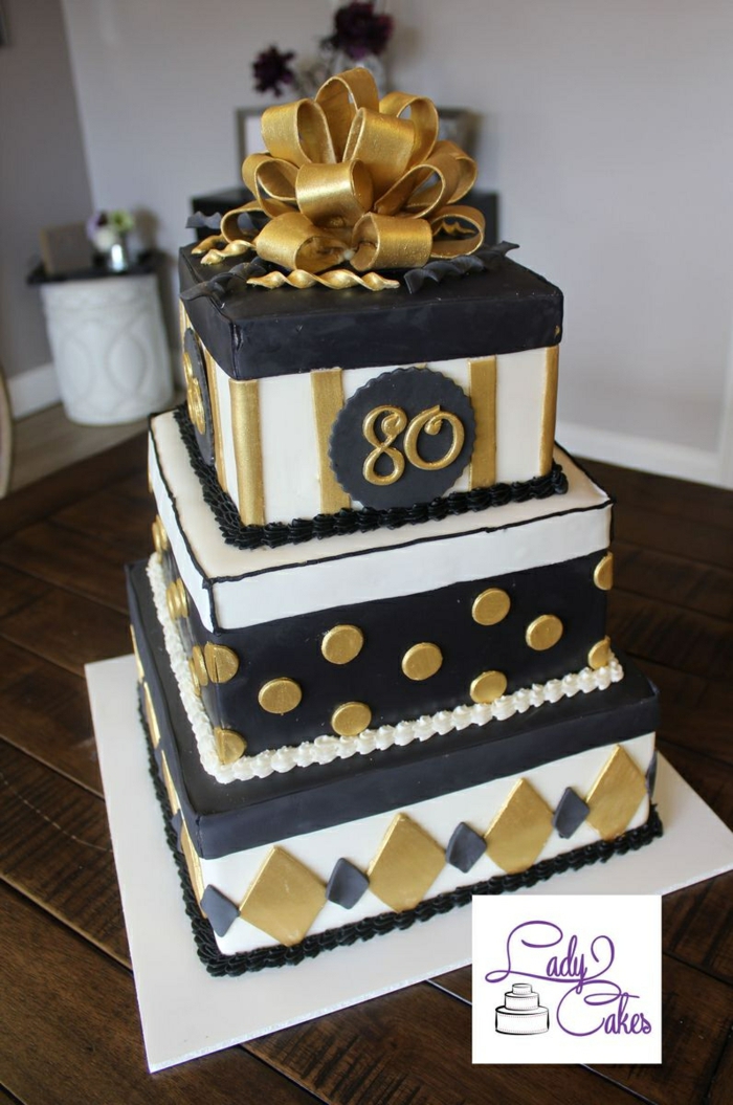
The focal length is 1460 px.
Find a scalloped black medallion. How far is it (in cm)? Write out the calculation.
Pixel: (402, 438)
Endpoints: (341, 485), (464, 393)
Size in the image = √((464 - 341)² + (485 - 393)²) = 154 px
True size ≈ 8.0 cm
Depth = focal length × true size / size in the image = 1460 × 8.0 / 154 = 75.8 cm
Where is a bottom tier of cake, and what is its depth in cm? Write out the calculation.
Pixel: (391, 817)
Endpoints: (170, 839), (651, 786)
Size in the image = √((651 - 170)² + (839 - 786)²) = 484 px
True size ≈ 27.3 cm
Depth = focal length × true size / size in the image = 1460 × 27.3 / 484 = 82.4 cm
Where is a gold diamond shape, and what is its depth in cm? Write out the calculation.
Pixel: (284, 899)
Endpoints: (281, 943), (286, 852)
Size in the image = √((286 - 281)² + (943 - 852)²) = 91 px
True size ≈ 5.0 cm
Depth = focal length × true size / size in the image = 1460 × 5.0 / 91 = 80.2 cm
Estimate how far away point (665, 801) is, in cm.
91.1
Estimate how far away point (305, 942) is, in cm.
82.3
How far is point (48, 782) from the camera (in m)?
0.952
